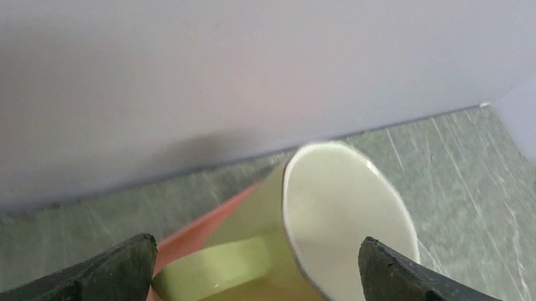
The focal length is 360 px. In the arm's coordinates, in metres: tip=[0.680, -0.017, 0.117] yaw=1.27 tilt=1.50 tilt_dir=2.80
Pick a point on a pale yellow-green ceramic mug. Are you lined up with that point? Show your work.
Pale yellow-green ceramic mug: at (271, 279)
Where the gripper would land, going straight down: (254, 240)
Offset right in the picture ≈ 0.006 m
Offset up in the picture ≈ -0.017 m
Picture right, in the arm's axes = (cos(yaw), sin(yaw)) = (cos(1.27), sin(1.27)) = (0.296, 0.955)
Picture up, in the arm's axes = (-sin(yaw), cos(yaw)) = (-0.955, 0.296)
Move = offset right × picture right + offset up × picture up = 0.006 × (0.296, 0.955) + (-0.017) × (-0.955, 0.296) = (0.018, 0.001) m
Target = tip + move = (0.680, -0.017) + (0.018, 0.001) = (0.698, -0.016) m
Length of the move = √(0.018² + 0.001²) = 0.018 m
Lined up (within 0.02 m)? 0.018 < 0.02, so yes
